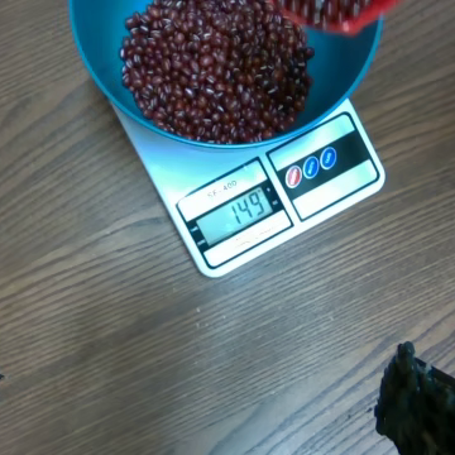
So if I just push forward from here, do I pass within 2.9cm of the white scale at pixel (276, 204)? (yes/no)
No.
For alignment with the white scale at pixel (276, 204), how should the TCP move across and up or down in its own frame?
You'd move 5.8cm right and 4.1cm down.
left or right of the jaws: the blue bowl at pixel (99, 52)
left
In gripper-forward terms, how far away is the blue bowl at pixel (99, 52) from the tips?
About 18.9cm.
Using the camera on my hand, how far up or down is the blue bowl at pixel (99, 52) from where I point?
Just 5.9cm up.
